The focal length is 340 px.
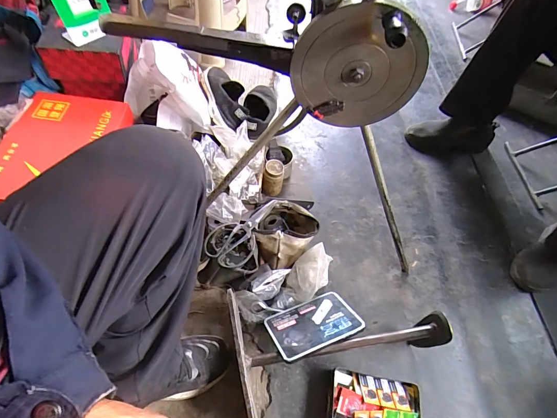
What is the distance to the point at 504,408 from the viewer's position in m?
0.64

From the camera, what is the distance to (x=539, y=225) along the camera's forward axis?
87.0 cm

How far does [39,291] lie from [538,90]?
133.9cm

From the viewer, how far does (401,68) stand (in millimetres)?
428

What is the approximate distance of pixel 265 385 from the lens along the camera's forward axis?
61.8 centimetres

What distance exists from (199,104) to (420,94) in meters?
0.72

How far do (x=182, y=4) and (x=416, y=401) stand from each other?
1.53m

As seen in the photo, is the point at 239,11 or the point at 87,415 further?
the point at 239,11

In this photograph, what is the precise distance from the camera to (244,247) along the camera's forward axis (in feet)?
2.26

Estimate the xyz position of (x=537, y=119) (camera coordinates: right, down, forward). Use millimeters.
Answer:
(796, -275, 1069)

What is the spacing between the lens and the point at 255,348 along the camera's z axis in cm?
65.0

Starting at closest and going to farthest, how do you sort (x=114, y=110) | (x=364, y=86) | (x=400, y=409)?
(x=364, y=86) → (x=400, y=409) → (x=114, y=110)

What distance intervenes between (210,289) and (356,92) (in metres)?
0.47

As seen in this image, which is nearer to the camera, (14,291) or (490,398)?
(14,291)

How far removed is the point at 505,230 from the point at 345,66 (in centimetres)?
69.3

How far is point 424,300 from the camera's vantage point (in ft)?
2.40

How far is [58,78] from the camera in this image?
2.449 feet

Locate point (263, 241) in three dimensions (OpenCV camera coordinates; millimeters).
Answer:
(-32, 67, 694)

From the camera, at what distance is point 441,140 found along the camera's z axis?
97.7cm

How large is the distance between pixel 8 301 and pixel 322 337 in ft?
1.53

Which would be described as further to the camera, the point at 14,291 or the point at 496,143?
the point at 496,143

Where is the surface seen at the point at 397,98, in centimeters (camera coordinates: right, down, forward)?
(15.9, -14.9, 46.1)

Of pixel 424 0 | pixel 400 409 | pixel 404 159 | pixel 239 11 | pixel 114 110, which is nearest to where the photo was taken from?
pixel 400 409
